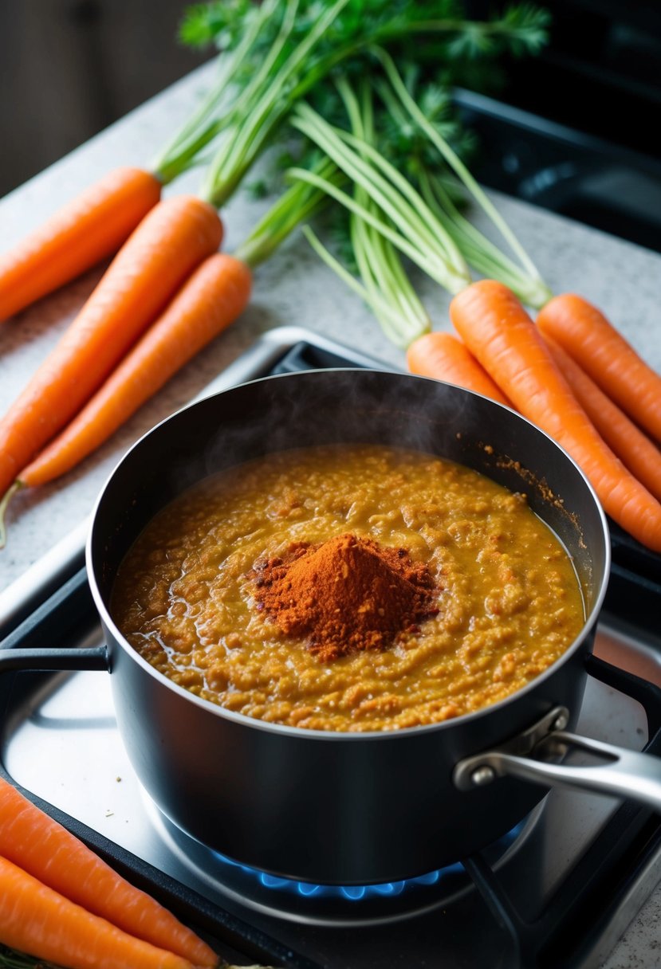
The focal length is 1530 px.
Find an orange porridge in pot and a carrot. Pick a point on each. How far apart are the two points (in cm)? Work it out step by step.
Orange porridge in pot: pixel (356, 565), depth ≈ 60.8 cm
Carrot: pixel (149, 362), depth ≈ 81.2 cm
Offset in the image plane ≈ 14.4 cm
Depth offset = 81.2 - 60.8 = 20.4 cm
Total distance = sqrt(offset in the image plane^2 + depth offset^2) = sqrt(14.4^2 + 20.4^2) = 25.0 cm
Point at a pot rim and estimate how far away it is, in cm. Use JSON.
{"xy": [329, 731], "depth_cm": 53.1}
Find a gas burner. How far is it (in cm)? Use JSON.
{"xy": [331, 896], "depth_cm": 58.2}
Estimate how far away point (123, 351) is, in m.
0.83
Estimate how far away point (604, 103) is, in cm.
103.2
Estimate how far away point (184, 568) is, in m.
0.67
